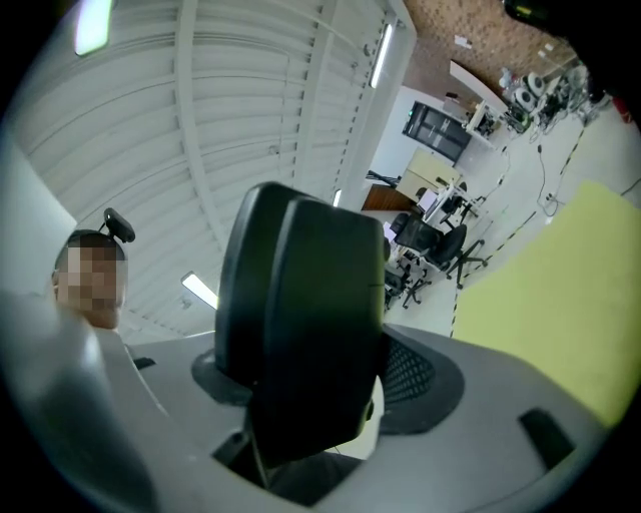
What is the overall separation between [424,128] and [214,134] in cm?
856.1

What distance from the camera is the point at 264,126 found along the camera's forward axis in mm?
1402

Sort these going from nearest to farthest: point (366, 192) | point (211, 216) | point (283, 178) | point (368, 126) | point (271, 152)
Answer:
point (211, 216)
point (271, 152)
point (283, 178)
point (368, 126)
point (366, 192)

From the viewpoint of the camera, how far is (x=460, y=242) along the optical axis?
1.196 metres

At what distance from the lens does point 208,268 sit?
206.0cm

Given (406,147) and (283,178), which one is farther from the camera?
(406,147)

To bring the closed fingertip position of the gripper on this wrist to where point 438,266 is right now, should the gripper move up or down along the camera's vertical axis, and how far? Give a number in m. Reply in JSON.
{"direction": "down", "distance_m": 0.095}

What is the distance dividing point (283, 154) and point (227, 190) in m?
0.935

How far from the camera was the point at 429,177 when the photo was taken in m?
4.151

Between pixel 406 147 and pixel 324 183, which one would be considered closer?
pixel 324 183

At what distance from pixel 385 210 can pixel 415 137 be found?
414.3 cm

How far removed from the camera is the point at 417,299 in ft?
7.444

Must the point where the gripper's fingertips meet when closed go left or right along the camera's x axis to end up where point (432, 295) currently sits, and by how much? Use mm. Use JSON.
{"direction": "right", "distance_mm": 1640}

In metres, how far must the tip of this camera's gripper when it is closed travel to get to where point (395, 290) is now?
2.562

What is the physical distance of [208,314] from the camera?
2592 mm

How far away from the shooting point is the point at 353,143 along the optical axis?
283.2 cm

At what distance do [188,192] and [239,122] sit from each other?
0.903m

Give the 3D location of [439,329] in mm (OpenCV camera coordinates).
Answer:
(1284, 831, 1305)

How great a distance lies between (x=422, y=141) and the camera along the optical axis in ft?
18.061

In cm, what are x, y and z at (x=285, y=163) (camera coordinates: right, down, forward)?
(-53.7, -134.7, 205.7)

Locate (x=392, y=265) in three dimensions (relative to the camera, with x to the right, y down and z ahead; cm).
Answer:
(115.5, 19.5, 234.2)

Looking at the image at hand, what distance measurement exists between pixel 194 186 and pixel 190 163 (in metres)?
0.351

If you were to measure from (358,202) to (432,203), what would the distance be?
3.499 metres

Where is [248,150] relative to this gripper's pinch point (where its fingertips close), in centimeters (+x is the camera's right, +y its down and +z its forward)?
(-84.3, -125.1, 136.7)

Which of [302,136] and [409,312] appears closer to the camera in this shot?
[302,136]

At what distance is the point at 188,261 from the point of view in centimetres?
168.0

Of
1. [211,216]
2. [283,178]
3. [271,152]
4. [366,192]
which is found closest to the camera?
[211,216]
